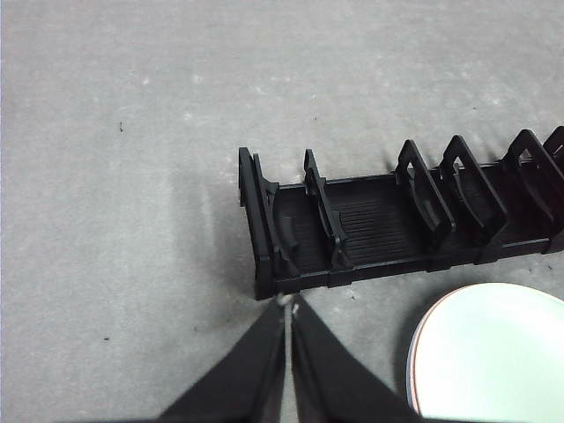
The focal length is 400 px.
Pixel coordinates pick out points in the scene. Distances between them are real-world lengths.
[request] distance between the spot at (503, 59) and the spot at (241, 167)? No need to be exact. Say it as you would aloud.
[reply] Fifty centimetres.
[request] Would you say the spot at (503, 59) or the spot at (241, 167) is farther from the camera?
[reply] The spot at (503, 59).
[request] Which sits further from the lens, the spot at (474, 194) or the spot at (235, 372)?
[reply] The spot at (474, 194).
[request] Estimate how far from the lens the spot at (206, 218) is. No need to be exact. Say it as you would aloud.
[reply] Forty-one centimetres.
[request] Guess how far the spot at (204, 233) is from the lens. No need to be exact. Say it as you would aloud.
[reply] Forty centimetres.
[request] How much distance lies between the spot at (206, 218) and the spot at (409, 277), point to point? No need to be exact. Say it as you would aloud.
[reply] Twenty-one centimetres.
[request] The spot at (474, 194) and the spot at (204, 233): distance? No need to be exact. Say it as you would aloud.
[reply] Twenty-nine centimetres.
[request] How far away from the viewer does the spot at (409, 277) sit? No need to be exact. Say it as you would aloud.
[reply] Forty centimetres.
